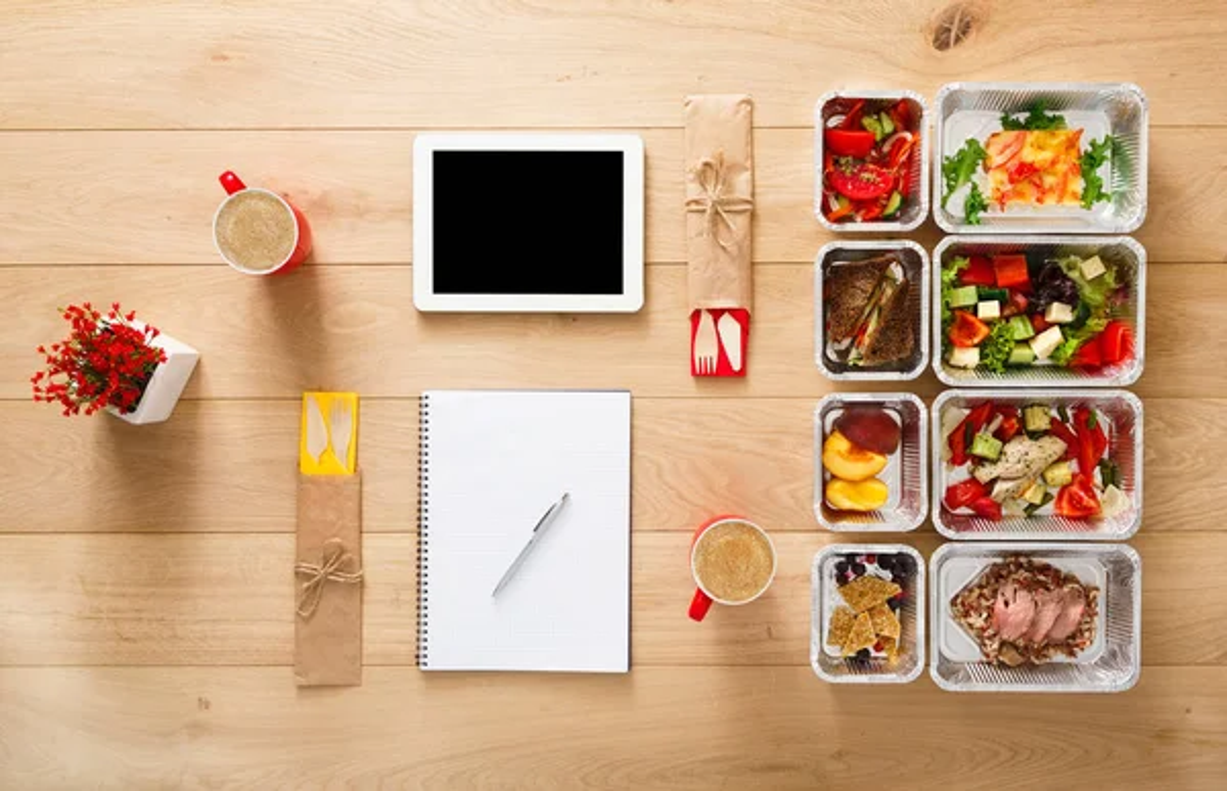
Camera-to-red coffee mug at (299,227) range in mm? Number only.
1026
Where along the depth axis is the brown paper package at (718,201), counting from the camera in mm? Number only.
1057
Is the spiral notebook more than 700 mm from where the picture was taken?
Yes
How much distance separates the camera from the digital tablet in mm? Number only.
1048
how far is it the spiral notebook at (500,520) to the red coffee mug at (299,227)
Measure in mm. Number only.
361
